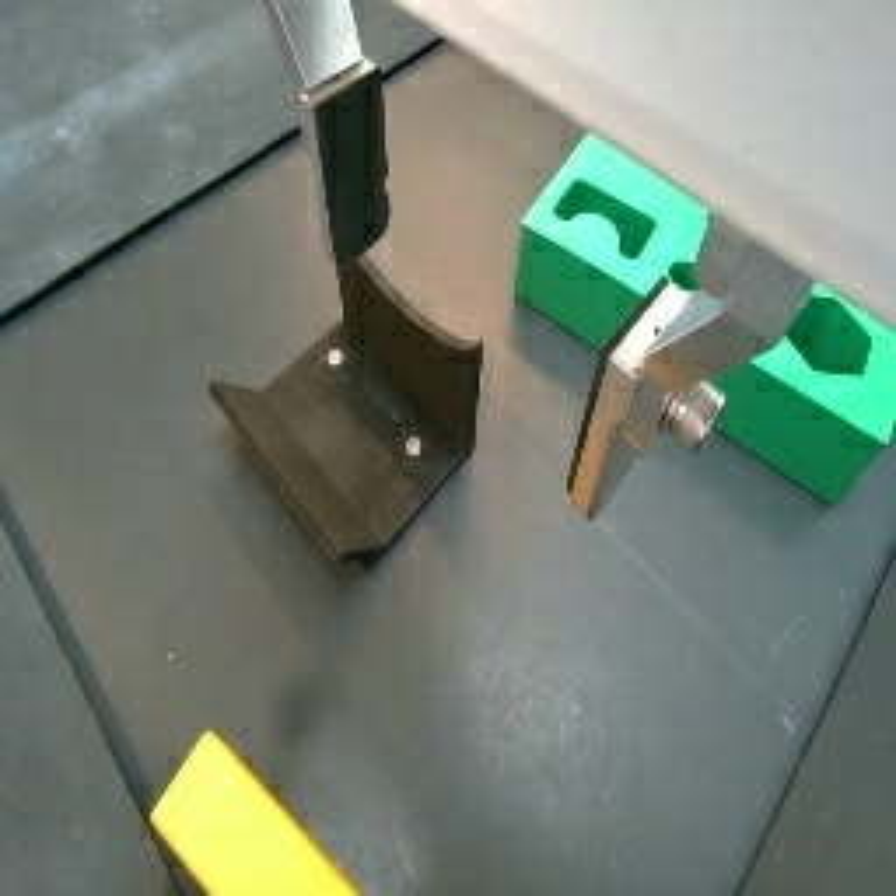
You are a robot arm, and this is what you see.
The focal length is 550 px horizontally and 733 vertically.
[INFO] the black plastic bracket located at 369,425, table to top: 0.060 meters
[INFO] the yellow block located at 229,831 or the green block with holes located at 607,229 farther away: the green block with holes
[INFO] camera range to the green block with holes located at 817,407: 0.303 meters
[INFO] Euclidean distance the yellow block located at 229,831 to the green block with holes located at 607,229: 0.330 meters
